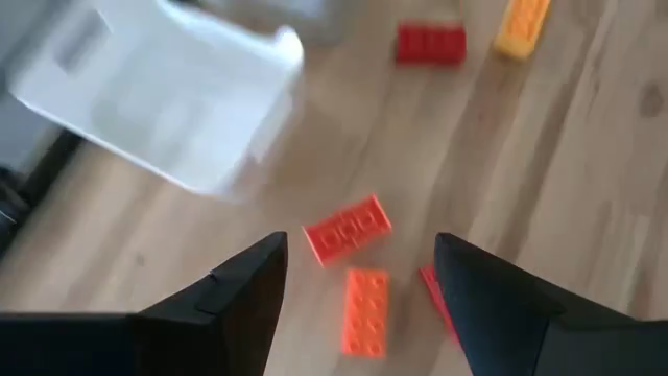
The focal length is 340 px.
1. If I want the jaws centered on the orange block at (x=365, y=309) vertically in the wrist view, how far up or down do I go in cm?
down 11.7 centimeters
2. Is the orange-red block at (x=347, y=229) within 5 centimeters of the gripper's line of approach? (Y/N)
N
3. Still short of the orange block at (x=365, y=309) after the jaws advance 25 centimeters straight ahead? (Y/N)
N
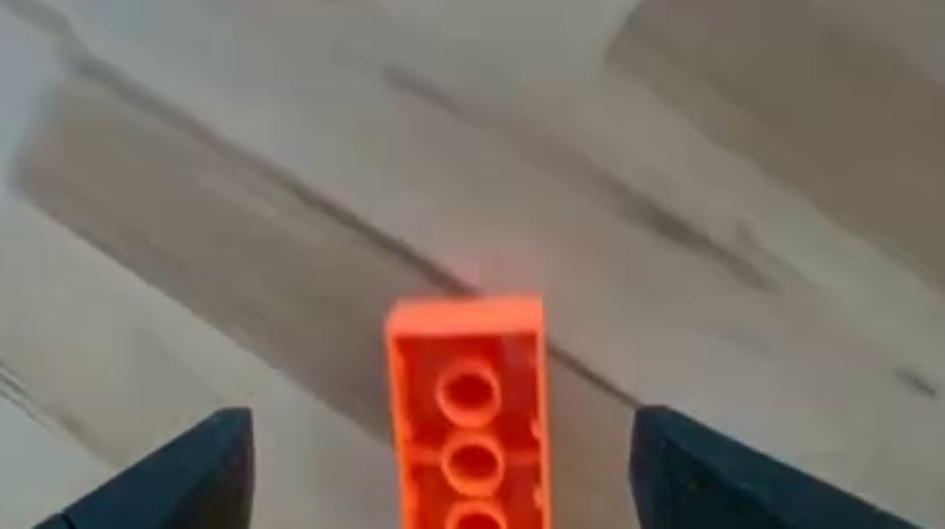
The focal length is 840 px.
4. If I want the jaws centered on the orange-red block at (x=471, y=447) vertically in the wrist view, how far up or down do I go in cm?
down 2.7 centimeters
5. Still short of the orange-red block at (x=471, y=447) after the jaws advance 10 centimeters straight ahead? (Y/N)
N
